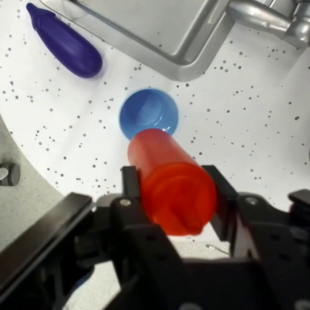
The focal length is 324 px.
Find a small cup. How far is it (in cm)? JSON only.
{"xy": [149, 107], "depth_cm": 25.1}
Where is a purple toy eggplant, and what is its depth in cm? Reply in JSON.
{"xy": [66, 47], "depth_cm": 28.5}
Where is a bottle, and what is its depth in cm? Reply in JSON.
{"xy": [179, 197], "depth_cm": 14.1}
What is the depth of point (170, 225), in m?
0.143
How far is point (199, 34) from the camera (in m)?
0.341
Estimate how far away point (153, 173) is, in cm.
14.3
